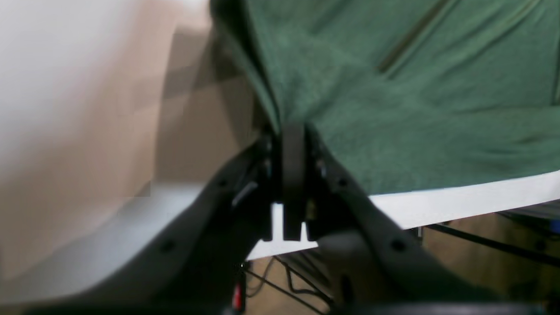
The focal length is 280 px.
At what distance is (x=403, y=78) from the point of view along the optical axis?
0.225m

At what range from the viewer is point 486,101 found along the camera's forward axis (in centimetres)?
26.9

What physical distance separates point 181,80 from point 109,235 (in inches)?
3.43

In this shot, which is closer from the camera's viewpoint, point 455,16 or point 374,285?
point 374,285

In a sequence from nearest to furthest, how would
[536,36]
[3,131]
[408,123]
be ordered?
[3,131], [408,123], [536,36]

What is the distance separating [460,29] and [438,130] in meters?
0.108

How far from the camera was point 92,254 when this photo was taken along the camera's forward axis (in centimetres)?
13.8

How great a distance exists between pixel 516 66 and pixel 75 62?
39.5cm

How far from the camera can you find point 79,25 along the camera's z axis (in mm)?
131

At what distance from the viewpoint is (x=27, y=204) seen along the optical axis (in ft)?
0.411

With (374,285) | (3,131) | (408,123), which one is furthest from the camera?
(408,123)

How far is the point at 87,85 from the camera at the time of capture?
133mm

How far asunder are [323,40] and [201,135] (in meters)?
0.108

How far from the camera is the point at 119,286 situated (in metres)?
0.053

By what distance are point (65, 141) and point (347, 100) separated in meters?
0.164

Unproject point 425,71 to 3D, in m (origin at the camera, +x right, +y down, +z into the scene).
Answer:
(0.124, -0.074, 0.232)

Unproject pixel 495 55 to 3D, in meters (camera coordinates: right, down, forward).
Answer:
(0.222, -0.105, 0.277)

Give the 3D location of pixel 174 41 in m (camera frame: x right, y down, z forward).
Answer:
(-0.056, -0.062, 0.148)

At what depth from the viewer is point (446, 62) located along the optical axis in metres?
0.244

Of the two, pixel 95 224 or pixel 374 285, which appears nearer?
pixel 374 285

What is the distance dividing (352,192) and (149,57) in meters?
0.124

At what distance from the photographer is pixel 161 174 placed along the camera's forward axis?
0.485 ft

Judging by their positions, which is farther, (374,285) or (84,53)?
(84,53)
